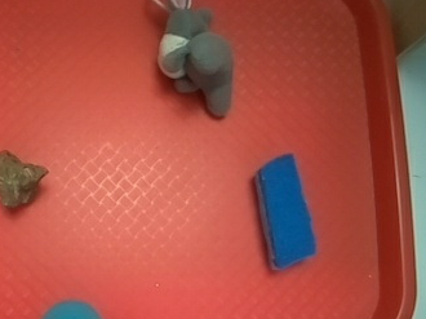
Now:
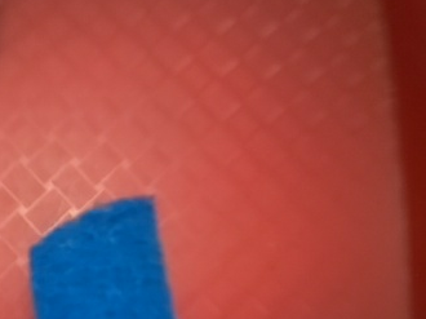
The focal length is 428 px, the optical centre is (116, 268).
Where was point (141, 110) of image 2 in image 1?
[280, 126]
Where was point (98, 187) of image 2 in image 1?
[268, 152]
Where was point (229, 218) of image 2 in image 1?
[310, 161]
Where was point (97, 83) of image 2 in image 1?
[265, 117]
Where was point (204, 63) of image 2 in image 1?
[300, 108]
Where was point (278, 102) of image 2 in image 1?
[325, 121]
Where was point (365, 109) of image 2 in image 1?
[356, 121]
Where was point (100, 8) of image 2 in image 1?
[264, 90]
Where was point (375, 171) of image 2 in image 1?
[360, 143]
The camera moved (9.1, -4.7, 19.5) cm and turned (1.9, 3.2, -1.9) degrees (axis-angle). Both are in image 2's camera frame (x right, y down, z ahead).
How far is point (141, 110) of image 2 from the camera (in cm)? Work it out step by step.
Match in image 1: (280, 126)
Lens distortion: small
Corrected for the turn = (280, 126) rotated by (-1.9, -3.2, 1.9) degrees = (256, 149)
Parallax in x = 256 - 141 = 115 px
Pixels from centre = 256 - 116 = 140 px
Depth = (focal length * move right - pixels from centre * move ahead) / parallax = (428 * 9.1 - 140 * 19.5) / 115 = (3894.8 - 2730) / 115 = 1164.8 / 115 = 10.1 cm
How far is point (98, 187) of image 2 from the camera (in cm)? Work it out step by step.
Match in image 1: (268, 152)
Lens distortion: small
Corrected for the turn = (268, 152) rotated by (-1.9, -3.2, 1.9) degrees = (244, 174)
Parallax in x = 244 - 98 = 146 px
Pixels from centre = 244 - 116 = 128 px
Depth = (focal length * move right - pixels from centre * move ahead) / parallax = (428 * 9.1 - 128 * 19.5) / 146 = (3894.8 - 2496) / 146 = 1398.8 / 146 = 9.6 cm
